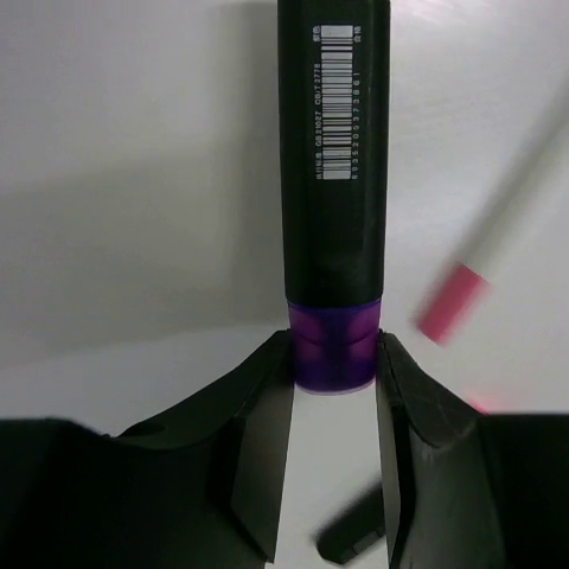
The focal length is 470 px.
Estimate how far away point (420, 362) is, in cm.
19.4
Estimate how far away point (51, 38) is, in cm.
10.8
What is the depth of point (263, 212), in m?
0.144
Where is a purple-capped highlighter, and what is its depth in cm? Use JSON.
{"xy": [333, 42], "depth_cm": 10.0}
